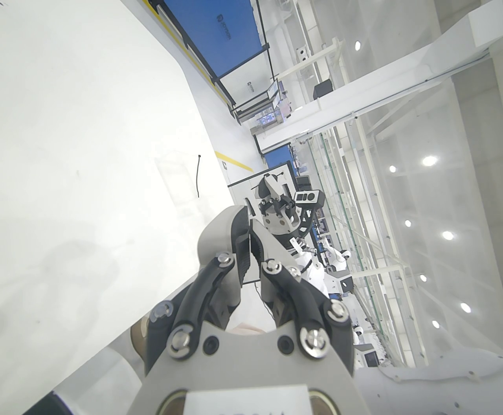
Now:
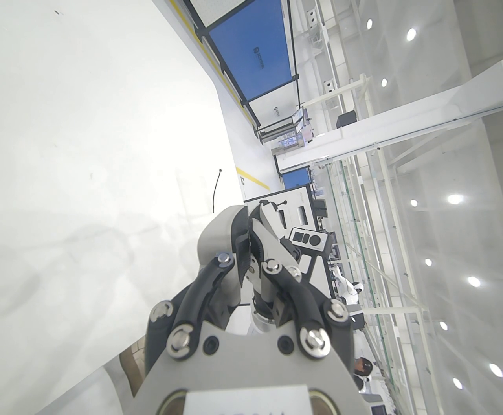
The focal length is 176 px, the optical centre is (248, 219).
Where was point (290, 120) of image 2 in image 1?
[266, 95]
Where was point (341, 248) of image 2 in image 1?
[328, 221]
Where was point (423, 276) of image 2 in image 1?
[404, 236]
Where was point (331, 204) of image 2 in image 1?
[315, 180]
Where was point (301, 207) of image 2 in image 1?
[284, 185]
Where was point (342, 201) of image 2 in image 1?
[326, 175]
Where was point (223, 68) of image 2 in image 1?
[186, 42]
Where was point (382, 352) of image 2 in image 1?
[372, 309]
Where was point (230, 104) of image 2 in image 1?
[200, 84]
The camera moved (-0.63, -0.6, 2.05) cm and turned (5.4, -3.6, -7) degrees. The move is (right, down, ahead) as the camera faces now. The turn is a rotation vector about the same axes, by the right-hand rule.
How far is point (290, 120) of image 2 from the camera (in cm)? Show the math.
In image 1: (266, 95)
Lens distortion: small
Without the rotation = (266, 95) rotated by (-5.4, 3.6, 7) degrees = (289, 121)
Disparity in x = 289 - 290 = -1 px, too small to triangulate
Depth by eye: about 343.6 cm
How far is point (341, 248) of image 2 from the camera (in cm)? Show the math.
In image 1: (328, 221)
Lens distortion: small
Without the rotation = (328, 221) rotated by (-5.4, 3.6, 7) degrees = (341, 249)
Disparity in y = 249 - 248 = 1 px, too small to triangulate
Depth by eye: about 457.8 cm
